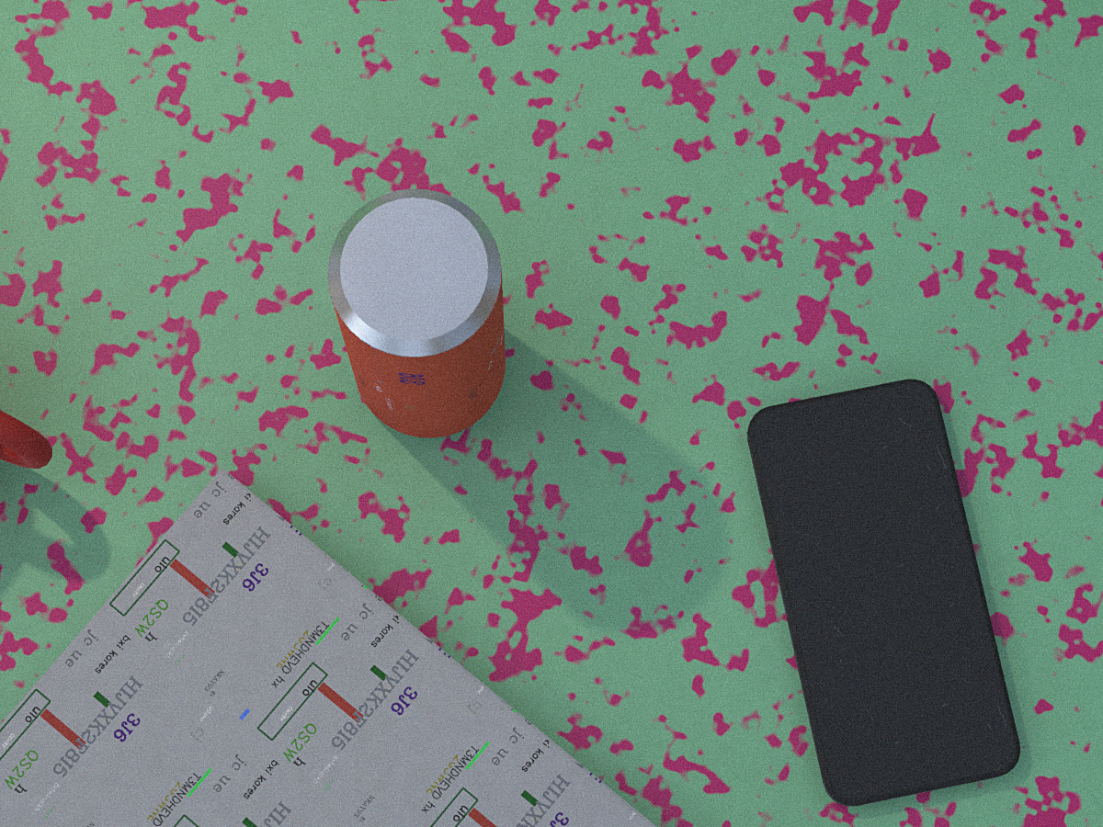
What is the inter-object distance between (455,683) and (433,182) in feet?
0.599

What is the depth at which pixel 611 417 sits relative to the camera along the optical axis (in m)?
0.946

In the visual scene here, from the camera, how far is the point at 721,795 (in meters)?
0.919

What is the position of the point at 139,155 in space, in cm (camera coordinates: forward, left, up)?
(96.4, 14.8, 9.2)

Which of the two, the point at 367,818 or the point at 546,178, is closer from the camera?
the point at 367,818

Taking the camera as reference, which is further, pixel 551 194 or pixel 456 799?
pixel 551 194

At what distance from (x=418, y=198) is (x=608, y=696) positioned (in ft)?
0.664

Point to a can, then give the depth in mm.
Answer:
(420, 311), 815 mm

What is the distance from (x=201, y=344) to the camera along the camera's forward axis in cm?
95.0

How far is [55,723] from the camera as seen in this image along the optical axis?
90.3 centimetres

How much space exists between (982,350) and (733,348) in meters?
0.088

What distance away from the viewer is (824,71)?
3.192 feet

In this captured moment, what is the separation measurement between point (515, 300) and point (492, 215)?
0.107 ft

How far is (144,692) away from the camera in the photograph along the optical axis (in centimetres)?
90.5

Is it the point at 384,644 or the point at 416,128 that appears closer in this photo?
the point at 384,644

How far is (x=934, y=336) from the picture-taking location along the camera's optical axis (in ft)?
3.126

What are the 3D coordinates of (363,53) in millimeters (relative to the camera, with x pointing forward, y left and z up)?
(973, 68, 130)

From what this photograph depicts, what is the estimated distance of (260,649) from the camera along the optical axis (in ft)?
2.981
